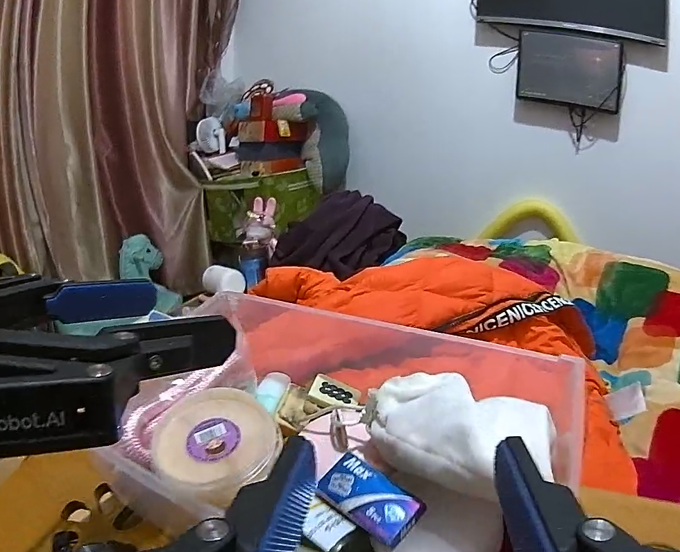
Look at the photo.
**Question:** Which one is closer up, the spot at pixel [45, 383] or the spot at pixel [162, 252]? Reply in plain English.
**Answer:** Closer: the spot at pixel [45, 383]

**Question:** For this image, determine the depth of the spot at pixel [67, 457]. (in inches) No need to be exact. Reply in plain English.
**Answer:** Its depth is about 10 in.

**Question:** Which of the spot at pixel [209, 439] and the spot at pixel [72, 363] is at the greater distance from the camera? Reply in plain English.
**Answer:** It's the spot at pixel [209, 439].

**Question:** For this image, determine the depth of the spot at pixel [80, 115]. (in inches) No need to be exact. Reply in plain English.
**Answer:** Depth: 59 in.

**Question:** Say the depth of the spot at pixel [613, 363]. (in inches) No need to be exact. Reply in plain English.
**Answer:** About 25 in.

